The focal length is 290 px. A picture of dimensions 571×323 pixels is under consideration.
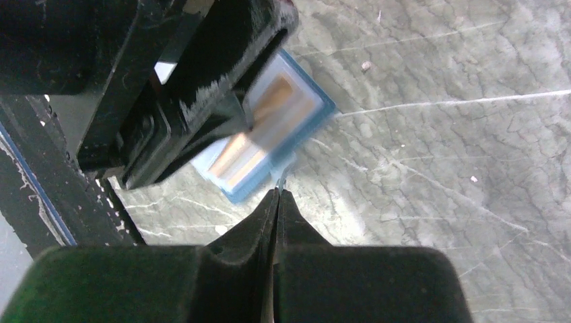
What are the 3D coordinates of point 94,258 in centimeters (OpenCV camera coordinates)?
(-2.2, 1.1, 3.2)

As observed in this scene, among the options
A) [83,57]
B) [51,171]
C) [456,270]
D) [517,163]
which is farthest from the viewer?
[51,171]

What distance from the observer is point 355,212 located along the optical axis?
20.3 cm

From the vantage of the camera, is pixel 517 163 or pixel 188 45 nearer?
pixel 188 45

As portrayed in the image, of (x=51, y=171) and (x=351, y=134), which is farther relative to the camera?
(x=51, y=171)

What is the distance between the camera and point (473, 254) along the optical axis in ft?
0.630

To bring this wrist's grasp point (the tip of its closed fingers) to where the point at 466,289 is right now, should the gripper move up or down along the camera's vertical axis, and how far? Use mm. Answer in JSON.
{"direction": "down", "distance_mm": 69}

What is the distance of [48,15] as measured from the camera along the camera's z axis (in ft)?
0.227

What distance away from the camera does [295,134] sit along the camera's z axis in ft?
0.657

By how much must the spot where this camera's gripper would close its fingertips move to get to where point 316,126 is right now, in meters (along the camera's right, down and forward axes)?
(0.023, -0.041, 0.047)

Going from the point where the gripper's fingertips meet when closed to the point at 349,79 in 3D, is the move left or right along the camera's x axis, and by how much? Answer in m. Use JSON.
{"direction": "right", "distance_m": 0.043}

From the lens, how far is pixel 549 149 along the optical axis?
0.557 ft

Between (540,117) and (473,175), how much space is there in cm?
4.8

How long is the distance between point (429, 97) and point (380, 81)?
3.1 cm

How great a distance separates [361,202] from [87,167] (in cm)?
15.8

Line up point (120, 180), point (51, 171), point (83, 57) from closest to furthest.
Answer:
point (83, 57), point (120, 180), point (51, 171)

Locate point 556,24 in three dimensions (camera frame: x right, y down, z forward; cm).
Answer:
(14.4, -7.4, 15.7)

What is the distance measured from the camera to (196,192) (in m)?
0.228

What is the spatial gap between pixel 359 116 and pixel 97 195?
228 mm

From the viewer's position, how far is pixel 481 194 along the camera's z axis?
0.601ft

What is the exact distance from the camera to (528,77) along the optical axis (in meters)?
0.165

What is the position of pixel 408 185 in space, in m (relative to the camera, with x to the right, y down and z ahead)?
(0.077, 0.017, 0.192)

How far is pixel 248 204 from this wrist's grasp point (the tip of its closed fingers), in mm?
78

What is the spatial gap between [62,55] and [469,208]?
215 mm

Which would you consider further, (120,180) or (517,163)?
(517,163)

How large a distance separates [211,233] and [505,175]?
0.209 meters

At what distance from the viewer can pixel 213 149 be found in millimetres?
215
